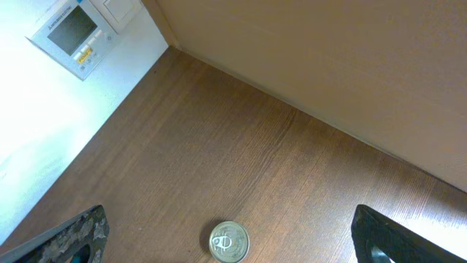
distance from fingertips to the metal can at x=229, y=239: 15.3 inches
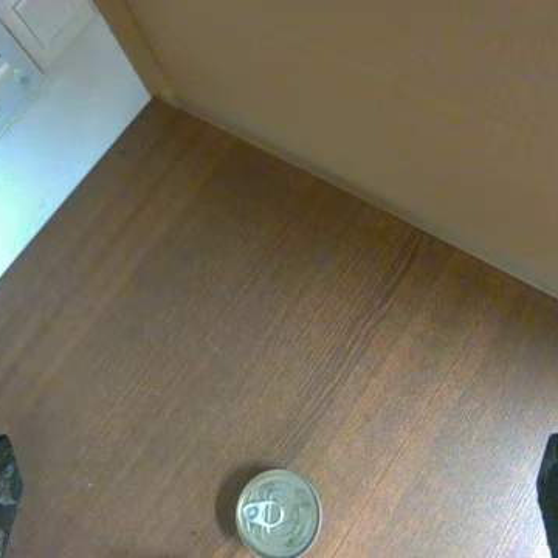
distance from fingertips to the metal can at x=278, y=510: 15.3 inches
